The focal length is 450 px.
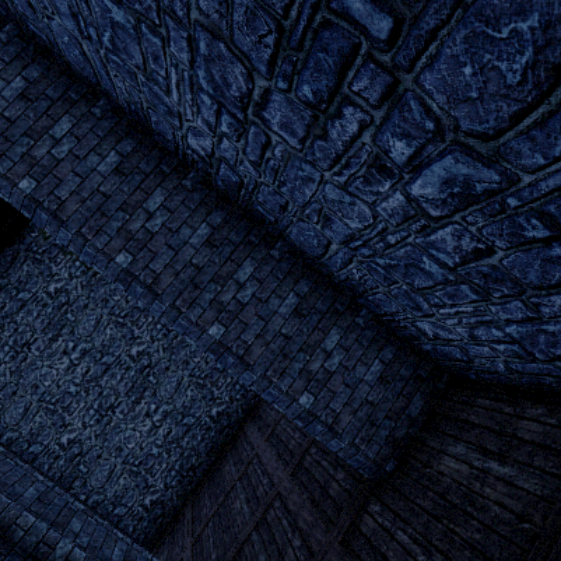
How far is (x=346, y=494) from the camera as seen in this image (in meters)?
6.64

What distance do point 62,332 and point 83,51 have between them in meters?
12.0

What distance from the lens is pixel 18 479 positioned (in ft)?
20.8

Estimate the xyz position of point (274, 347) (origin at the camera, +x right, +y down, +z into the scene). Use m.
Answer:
(-0.08, 0.89, 5.94)

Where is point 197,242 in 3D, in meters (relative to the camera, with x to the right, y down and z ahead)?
(-1.09, -0.50, 5.91)

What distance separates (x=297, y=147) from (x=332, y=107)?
30.4 inches

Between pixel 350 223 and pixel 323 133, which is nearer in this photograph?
pixel 323 133

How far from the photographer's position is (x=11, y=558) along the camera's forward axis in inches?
191

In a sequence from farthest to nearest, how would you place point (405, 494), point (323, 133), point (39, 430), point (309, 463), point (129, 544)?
1. point (39, 430)
2. point (309, 463)
3. point (129, 544)
4. point (405, 494)
5. point (323, 133)

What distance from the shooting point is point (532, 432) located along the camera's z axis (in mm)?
4484

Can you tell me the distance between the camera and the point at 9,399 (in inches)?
565

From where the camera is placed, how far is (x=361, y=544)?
5.55m

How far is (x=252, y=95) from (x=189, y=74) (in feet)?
2.49

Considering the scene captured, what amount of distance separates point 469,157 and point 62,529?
6.64m

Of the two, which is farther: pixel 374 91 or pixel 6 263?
pixel 6 263

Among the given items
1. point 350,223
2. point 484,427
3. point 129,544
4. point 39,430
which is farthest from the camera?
point 39,430

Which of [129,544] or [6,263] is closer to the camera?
[129,544]

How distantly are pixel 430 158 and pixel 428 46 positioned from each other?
0.79m

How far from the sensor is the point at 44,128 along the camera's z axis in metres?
5.70

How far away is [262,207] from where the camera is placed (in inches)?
218

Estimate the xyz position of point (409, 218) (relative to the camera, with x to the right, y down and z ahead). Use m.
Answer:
(1.02, -0.49, 3.58)

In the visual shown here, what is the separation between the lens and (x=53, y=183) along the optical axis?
5.64m

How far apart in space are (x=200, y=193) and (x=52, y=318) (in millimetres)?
11349
